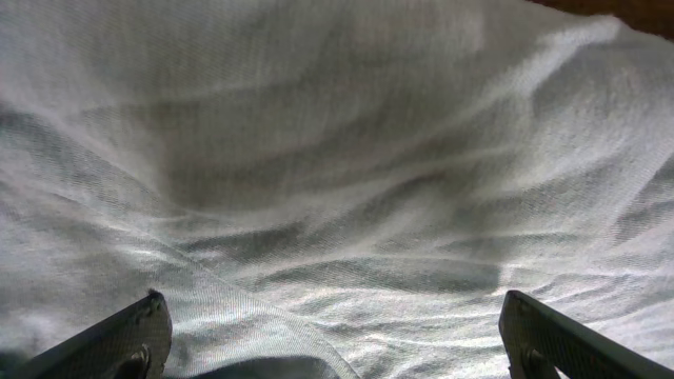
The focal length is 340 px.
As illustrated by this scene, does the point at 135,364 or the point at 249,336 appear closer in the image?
the point at 135,364

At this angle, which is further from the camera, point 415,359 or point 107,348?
point 415,359

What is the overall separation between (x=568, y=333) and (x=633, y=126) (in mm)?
43

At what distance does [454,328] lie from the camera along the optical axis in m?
0.10

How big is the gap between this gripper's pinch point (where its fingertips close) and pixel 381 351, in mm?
27

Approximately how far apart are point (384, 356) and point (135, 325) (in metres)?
0.07

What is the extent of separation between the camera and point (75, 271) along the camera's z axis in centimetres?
8.7

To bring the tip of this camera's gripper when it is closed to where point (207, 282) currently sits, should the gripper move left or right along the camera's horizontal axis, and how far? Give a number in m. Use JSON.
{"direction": "left", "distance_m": 0.034}

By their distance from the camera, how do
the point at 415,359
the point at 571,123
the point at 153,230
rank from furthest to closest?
the point at 415,359, the point at 153,230, the point at 571,123

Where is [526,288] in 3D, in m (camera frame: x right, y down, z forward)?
(0.054, 0.028, 0.097)

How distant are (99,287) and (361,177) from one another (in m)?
0.08

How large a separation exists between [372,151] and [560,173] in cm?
3.8

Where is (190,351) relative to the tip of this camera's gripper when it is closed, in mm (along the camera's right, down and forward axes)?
(-44, 15, 8)

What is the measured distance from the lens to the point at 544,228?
77 mm

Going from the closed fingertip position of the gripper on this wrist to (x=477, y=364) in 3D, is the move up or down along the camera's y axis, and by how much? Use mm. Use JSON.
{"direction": "down", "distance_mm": 26}

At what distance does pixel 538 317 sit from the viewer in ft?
0.26

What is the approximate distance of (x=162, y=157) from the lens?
69mm

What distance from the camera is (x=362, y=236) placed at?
81 mm

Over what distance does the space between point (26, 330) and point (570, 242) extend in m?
0.14

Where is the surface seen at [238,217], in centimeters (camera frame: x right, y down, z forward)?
(-2.3, 0.6, 7.8)

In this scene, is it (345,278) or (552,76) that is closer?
(552,76)

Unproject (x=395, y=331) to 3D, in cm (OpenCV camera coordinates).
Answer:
(1.7, 4.3, 10.3)

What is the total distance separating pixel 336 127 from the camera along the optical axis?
0.06 metres

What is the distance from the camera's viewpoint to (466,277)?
91mm

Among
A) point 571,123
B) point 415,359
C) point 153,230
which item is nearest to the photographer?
point 571,123

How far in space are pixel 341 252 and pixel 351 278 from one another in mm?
10

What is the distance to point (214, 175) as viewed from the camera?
7.2cm
